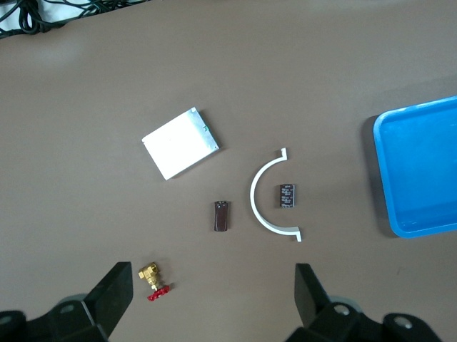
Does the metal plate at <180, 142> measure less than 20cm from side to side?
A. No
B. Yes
B.

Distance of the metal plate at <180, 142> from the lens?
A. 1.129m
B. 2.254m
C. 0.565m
C.

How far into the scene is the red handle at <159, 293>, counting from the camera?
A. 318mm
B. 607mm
B.

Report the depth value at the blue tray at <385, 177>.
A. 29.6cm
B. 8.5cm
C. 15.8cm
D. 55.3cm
D.

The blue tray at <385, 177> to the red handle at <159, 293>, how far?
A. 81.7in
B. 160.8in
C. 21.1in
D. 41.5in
C.

